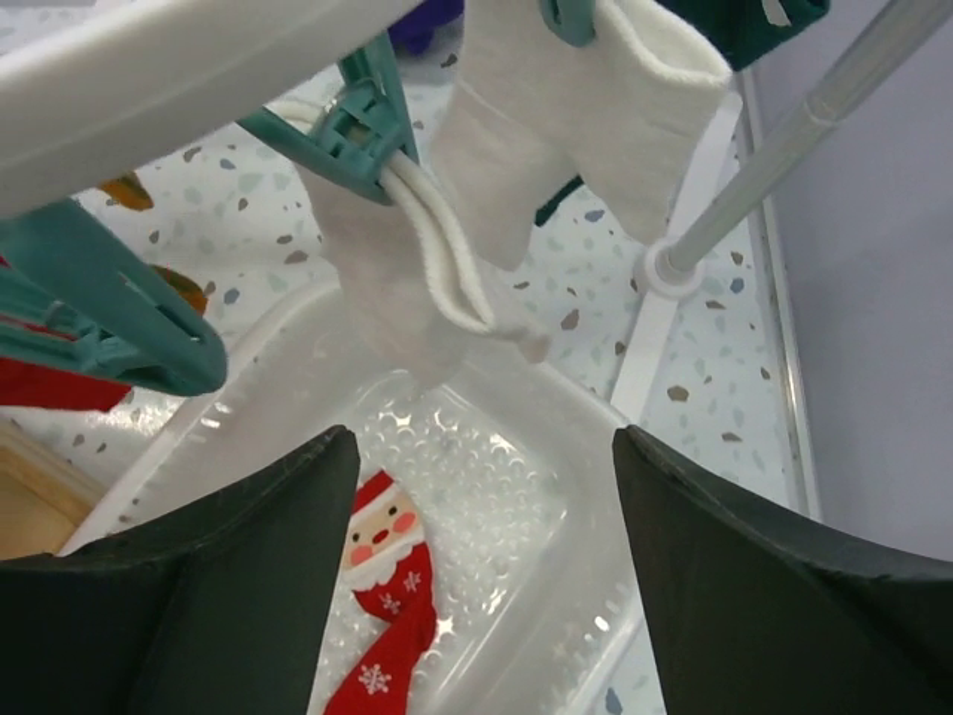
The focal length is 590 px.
Question: If we only count the gripper's forward direction, how far is the white pole at 904,23 from the fingertips? Use mm. Tell me briefly.
Answer: Roughly 168 millimeters.

Question: If we only count the gripper's forward direction, how far is the sock at 384,565 from the fingertips? Use mm. Tell me briefly.
Answer: Roughly 92 millimeters.

Question: If we only count the gripper's forward direction, how far is the teal clip at 365,125 from the fingertips? Use mm. Tell me briefly.
Answer: Roughly 53 millimeters.

